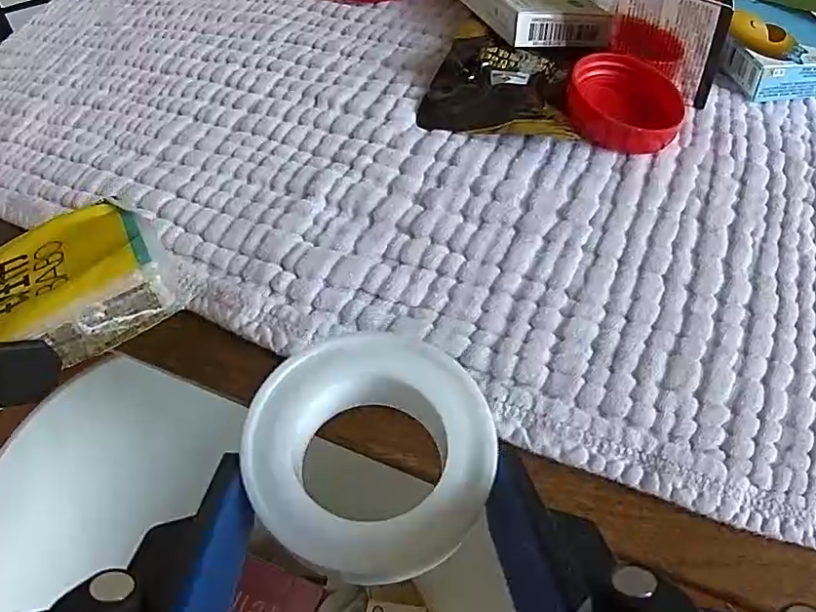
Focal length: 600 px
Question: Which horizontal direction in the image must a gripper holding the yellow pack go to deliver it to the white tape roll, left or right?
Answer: right

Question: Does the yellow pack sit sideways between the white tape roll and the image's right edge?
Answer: no

